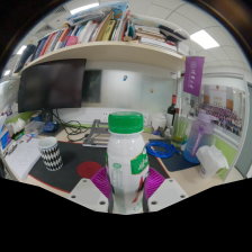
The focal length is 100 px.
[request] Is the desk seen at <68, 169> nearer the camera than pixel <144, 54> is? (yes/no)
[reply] yes
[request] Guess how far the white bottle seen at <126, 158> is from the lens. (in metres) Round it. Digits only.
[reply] 0.09
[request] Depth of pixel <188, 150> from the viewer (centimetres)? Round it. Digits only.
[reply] 36
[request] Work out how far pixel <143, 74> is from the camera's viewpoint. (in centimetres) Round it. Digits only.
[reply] 61
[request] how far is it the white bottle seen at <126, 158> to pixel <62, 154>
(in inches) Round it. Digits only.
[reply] 15
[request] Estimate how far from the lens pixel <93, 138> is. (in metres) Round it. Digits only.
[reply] 0.50
